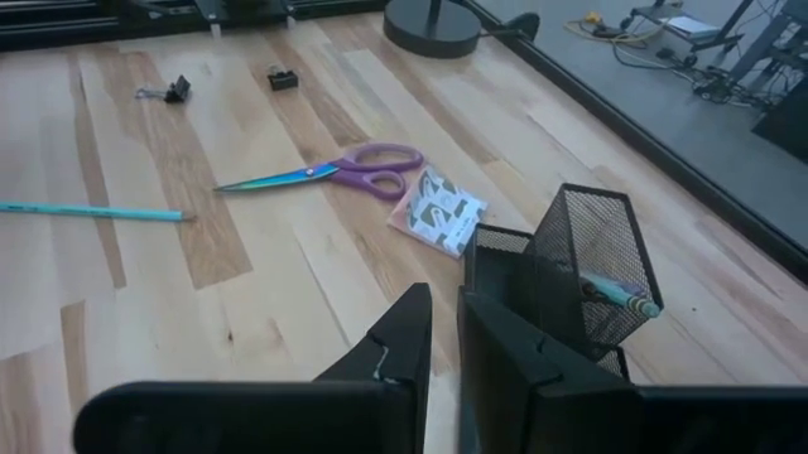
Find the left/right offset of the teal pen at <620, 294> relative to the tips of the gripper. Use millimetres. 113 millimetres to the right
What's the approach-axis offset to the teal pen at <620, 294> from the fingertips in millimetres? approximately 112 millimetres
